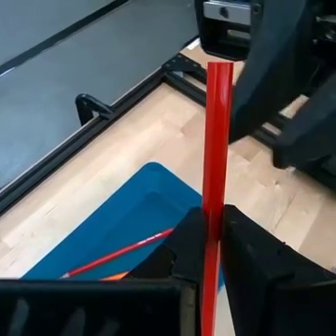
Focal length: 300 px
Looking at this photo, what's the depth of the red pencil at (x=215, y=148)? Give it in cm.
9.4 centimetres
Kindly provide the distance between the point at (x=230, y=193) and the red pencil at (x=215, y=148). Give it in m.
0.423 metres
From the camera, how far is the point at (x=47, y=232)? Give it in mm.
447 millimetres
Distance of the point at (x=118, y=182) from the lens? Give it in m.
0.500 metres
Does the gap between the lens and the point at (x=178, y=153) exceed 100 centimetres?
no
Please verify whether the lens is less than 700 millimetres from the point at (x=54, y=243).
yes
